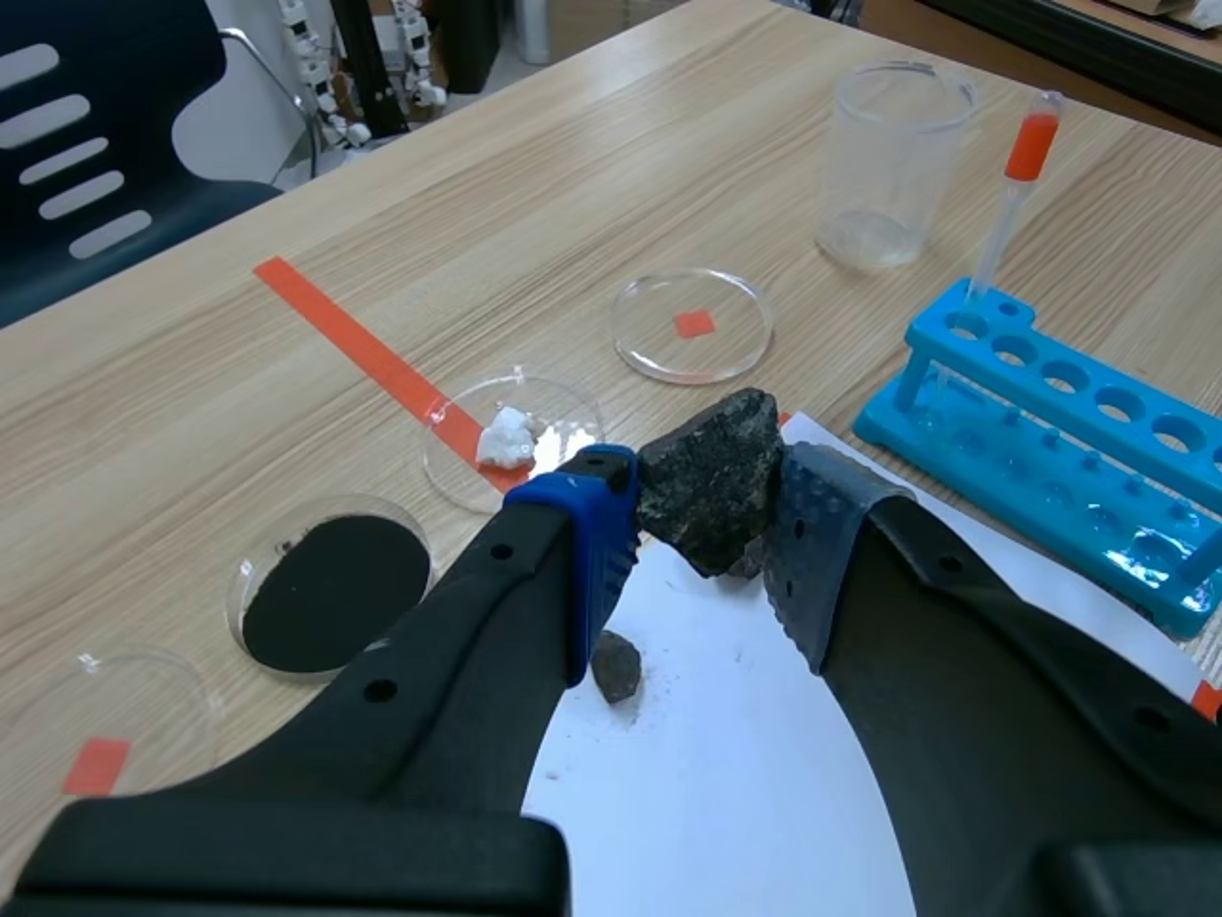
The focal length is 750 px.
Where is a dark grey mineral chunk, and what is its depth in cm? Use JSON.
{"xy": [711, 469], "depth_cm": 12.8}
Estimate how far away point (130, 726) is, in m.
0.30
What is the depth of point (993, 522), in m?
0.34
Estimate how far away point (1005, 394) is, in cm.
30.5
